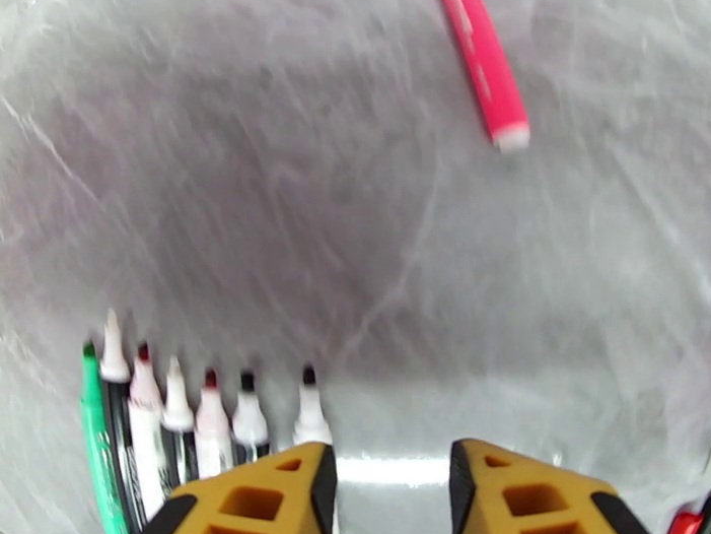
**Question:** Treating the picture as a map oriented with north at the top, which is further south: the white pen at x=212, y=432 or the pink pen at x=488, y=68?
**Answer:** The white pen.

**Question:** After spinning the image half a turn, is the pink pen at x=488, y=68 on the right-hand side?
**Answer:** No.

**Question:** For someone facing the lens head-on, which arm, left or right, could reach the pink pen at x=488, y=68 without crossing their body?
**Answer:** Left.

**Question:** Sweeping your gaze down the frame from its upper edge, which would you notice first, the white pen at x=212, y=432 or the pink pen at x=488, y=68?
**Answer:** The pink pen.

